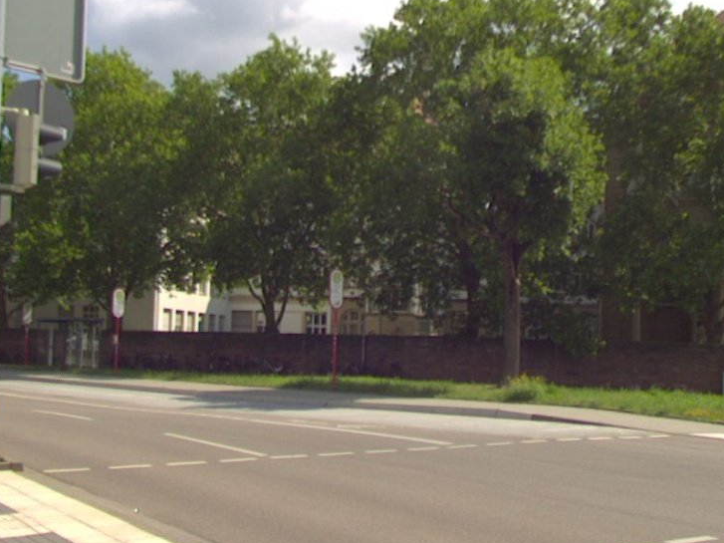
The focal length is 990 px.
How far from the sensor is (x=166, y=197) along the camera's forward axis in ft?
176

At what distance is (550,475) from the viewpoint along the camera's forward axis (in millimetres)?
11293

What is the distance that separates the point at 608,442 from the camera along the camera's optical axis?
15321mm

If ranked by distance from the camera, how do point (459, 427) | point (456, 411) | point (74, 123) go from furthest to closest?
point (456, 411) → point (459, 427) → point (74, 123)

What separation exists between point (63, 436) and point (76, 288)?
5050cm

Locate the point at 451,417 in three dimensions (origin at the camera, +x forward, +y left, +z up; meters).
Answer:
(21.20, -1.90, -3.06)

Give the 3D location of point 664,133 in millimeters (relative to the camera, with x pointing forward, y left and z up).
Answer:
(41872, -12592, 5599)

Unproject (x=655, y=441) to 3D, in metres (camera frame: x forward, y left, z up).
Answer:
(15.56, -4.59, -2.60)

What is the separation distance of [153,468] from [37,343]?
52548mm

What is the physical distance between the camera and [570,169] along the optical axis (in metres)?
28.3

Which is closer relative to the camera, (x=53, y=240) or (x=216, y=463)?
(x=216, y=463)

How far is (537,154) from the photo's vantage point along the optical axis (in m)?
27.7

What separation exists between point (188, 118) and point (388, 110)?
12474 mm

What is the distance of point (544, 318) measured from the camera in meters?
46.8

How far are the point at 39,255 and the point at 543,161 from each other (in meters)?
31.7

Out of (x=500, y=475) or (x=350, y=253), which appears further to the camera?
(x=350, y=253)

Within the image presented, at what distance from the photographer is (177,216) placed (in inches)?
1948

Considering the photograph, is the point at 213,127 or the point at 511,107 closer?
the point at 511,107

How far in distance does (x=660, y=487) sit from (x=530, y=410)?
35.8 feet

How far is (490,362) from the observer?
157ft

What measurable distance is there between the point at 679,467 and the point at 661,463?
0.36 m

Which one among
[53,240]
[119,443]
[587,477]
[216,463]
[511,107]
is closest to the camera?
[587,477]

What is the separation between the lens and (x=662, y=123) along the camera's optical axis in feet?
138
